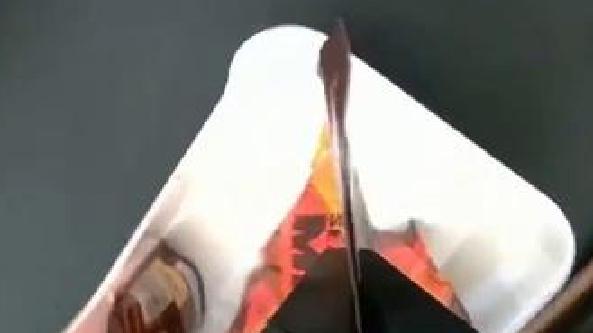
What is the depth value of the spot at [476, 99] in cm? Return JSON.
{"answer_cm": 26.7}

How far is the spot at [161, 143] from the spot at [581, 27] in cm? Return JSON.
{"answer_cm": 20.2}

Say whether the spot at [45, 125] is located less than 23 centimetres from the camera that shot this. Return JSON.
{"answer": false}

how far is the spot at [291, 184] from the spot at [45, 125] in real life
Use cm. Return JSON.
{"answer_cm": 12.9}

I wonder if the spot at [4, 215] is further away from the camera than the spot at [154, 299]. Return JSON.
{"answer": true}

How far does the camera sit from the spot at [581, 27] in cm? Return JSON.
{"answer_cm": 25.5}

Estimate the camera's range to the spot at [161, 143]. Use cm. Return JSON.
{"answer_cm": 29.3}

